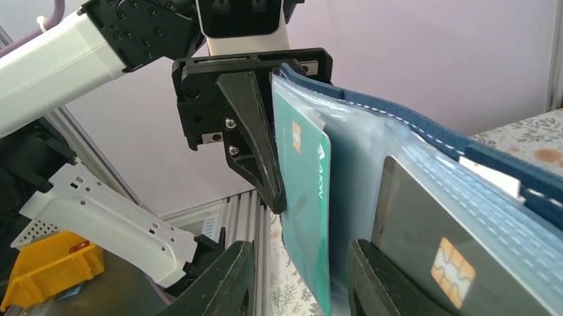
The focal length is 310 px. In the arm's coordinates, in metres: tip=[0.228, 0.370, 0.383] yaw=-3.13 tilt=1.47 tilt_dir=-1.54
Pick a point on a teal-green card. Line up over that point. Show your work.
Teal-green card: at (305, 180)
Spot straight below the gripper: (326, 305)
Gap right in the image ≈ 0.003 m
Gap up in the image ≈ 0.024 m
Image right, in the arm's axes = (cos(yaw), sin(yaw)) = (cos(-3.13), sin(-3.13)) = (-1.000, -0.012)
Image up, in the arm's axes = (-sin(yaw), cos(yaw)) = (0.012, -1.000)
Move = gap right * image right + gap up * image up = 0.003 * (-1.000, -0.012) + 0.024 * (0.012, -1.000) = (-0.003, -0.024) m
Target = tip + move = (0.228, 0.370) + (-0.003, -0.024) = (0.225, 0.346) m
Distance to move = sqrt((-0.003)^2 + (-0.024)^2) = 0.024 m
Lined up before moving (within 0.02 m)? 0.024 >= 0.02, so no
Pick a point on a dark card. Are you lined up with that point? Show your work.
Dark card: at (423, 251)
Spot straight below the gripper: (326, 305)
Gap right in the image ≈ 0.031 m
Gap up in the image ≈ -0.019 m, after correcting for the viewing angle (in raw pixels, the point is above the landing spot)
Image right, in the arm's axes = (cos(yaw), sin(yaw)) = (cos(-3.13), sin(-3.13)) = (-1.000, -0.012)
Image up, in the arm's axes = (-sin(yaw), cos(yaw)) = (0.012, -1.000)
Move = gap right * image right + gap up * image up = 0.031 * (-1.000, -0.012) + (-0.019) * (0.012, -1.000) = (-0.031, 0.019) m
Target = tip + move = (0.228, 0.370) + (-0.031, 0.019) = (0.197, 0.389) m
Distance to move = sqrt((-0.031)^2 + 0.019^2) = 0.036 m
Lined up (within 0.02 m)? 0.036 >= 0.02, so no
